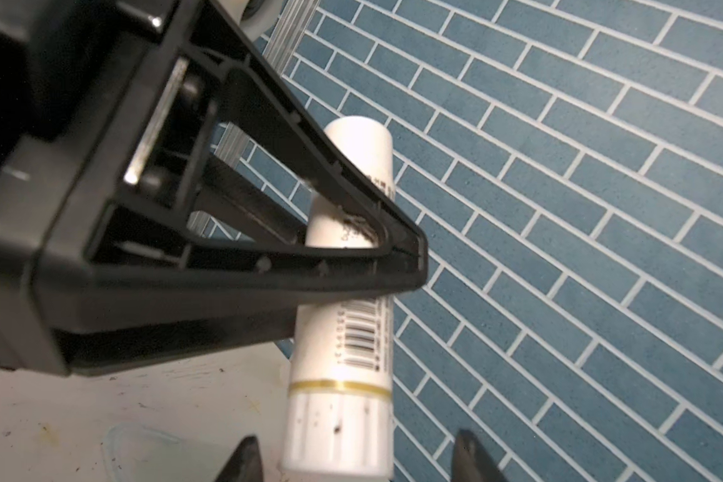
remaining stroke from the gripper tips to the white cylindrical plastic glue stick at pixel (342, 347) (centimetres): 1.0
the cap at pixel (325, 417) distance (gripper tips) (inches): 0.5
